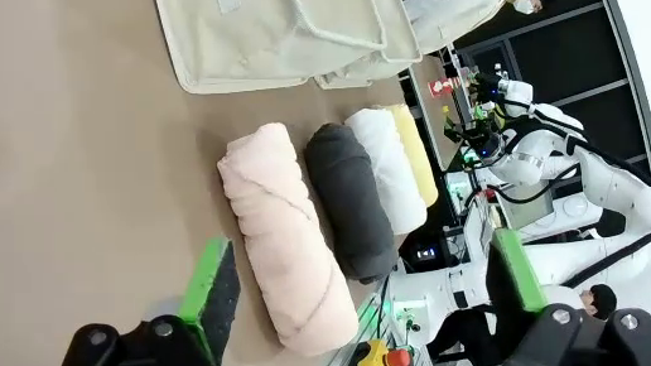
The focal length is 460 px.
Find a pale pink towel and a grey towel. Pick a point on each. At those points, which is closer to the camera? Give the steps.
Pale pink towel: at (299, 275), depth ≈ 38.0 cm
Grey towel: at (338, 162), depth ≈ 55.3 cm
Depths: 38.0 < 55.3
Closer to the camera: pale pink towel
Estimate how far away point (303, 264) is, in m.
0.381
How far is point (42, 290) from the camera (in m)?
0.210
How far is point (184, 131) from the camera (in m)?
0.384
